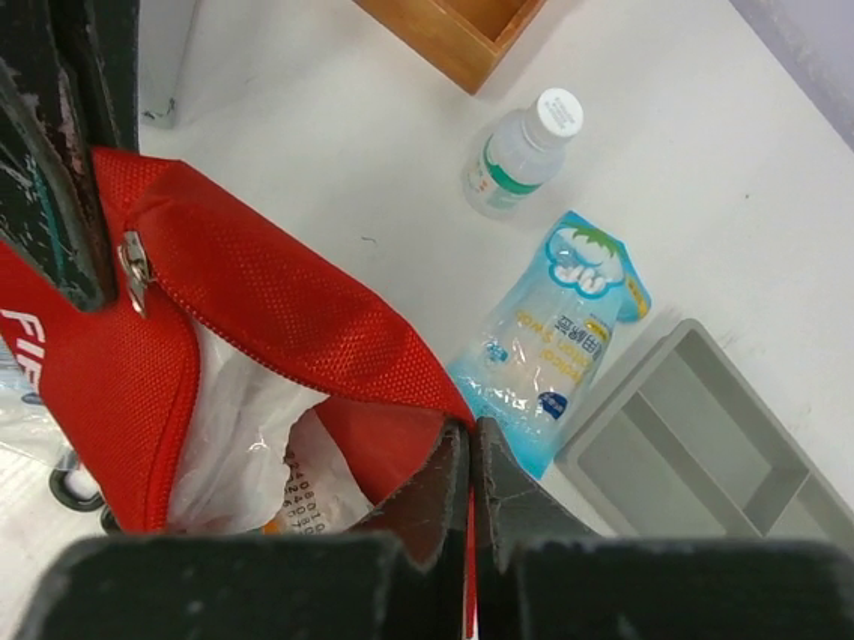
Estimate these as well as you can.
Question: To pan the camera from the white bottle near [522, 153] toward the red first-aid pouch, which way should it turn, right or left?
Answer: left

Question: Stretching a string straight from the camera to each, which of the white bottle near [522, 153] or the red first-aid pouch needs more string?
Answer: the white bottle

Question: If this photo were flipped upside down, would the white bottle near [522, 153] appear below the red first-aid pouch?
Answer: yes

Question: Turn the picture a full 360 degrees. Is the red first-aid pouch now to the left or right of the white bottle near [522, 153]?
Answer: left

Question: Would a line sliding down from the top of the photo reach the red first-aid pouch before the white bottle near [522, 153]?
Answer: no

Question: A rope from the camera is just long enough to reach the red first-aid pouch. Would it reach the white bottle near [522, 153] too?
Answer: no

